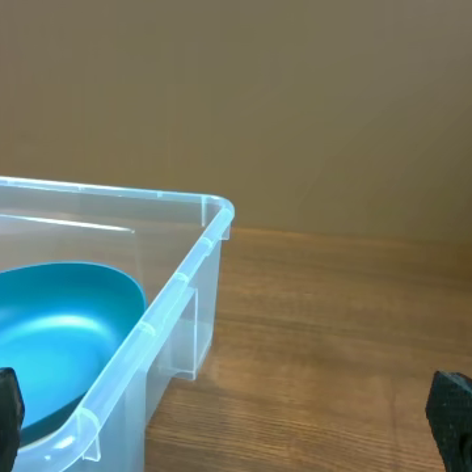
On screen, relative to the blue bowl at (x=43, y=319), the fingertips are lower.
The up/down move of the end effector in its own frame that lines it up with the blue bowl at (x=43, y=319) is 15 cm down.
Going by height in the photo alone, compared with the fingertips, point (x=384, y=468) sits lower.
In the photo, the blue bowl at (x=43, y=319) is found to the left of the gripper.
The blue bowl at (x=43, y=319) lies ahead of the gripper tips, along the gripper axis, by 24 cm.
